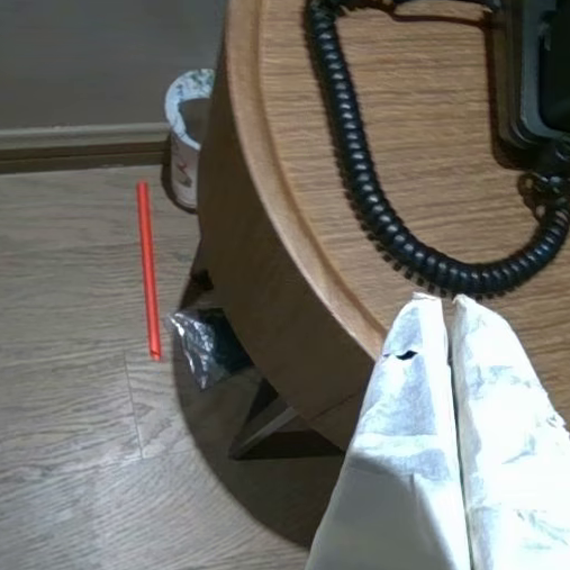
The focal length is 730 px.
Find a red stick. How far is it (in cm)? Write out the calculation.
Pixel: (143, 191)
Edges: (141, 181), (156, 360)
Size in pixels = √((156 - 141)² + (360 - 181)²) = 180 px
Actual size ≈ 23.7 cm
Distance from the camera = focal length × actual size / size in pixels = 730 × 23.7 / 180 = 96.1 cm
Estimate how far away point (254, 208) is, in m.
0.334
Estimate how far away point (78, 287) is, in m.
0.878
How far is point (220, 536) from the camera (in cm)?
86.3
